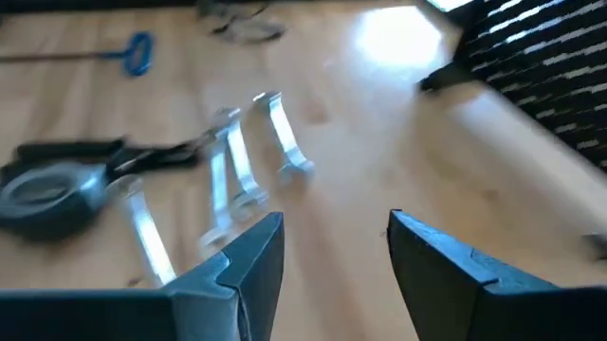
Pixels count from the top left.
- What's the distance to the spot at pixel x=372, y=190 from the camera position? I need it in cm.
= 29.1
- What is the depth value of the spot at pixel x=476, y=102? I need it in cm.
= 40.4
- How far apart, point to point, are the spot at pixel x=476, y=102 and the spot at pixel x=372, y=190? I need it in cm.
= 22.5
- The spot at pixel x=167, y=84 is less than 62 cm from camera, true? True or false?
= true
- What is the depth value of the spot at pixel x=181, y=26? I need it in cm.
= 47.3
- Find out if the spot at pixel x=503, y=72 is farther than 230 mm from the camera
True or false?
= true
